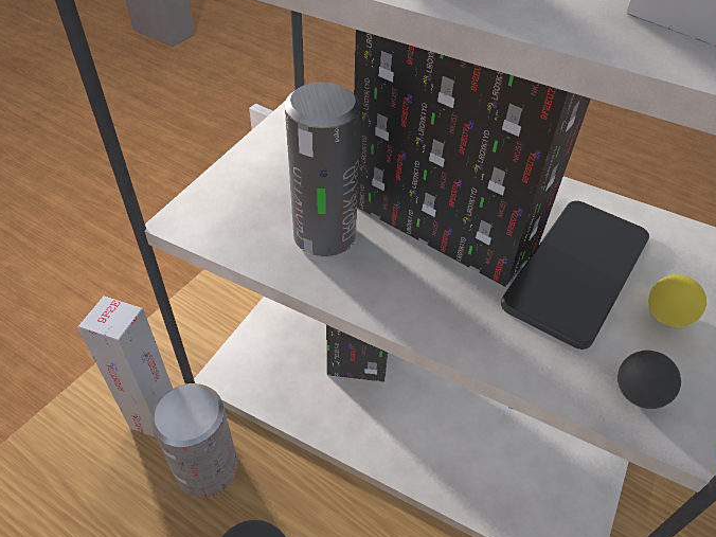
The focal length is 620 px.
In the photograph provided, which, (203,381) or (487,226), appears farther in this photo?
(203,381)

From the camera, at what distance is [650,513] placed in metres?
0.64

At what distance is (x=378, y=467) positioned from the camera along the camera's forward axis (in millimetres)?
647

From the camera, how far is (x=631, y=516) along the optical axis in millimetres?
635

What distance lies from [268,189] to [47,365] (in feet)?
4.28

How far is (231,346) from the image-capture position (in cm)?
74.6

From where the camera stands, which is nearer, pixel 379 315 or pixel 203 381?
pixel 379 315

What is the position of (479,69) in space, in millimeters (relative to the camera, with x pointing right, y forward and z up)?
(77, 394, 127)

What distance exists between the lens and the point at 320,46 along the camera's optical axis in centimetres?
276.9

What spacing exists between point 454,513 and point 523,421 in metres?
0.14

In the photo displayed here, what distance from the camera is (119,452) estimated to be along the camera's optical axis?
0.67 meters

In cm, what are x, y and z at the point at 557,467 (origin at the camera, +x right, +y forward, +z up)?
(21.4, 65.2, -21.4)

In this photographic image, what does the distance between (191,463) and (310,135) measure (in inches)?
13.23

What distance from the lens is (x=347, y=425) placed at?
0.68 metres

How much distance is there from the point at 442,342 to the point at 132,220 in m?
0.27

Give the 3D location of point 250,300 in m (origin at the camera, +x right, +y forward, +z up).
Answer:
(-0.142, 0.817, -0.042)

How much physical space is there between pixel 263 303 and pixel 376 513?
0.30 meters

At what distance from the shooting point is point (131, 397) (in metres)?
0.62

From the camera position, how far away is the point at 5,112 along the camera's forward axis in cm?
235.1

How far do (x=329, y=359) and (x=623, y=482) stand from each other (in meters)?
0.34
